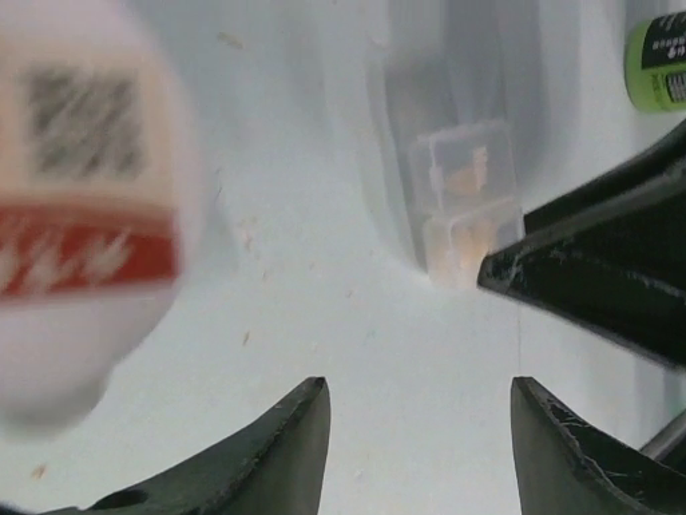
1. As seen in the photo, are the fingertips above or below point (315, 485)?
above
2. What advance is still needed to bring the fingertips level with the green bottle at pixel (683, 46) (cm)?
20.4
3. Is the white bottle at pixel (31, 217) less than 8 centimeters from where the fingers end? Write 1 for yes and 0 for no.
0
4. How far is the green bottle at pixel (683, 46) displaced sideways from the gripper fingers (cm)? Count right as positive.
12.9
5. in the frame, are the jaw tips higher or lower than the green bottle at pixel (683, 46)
lower
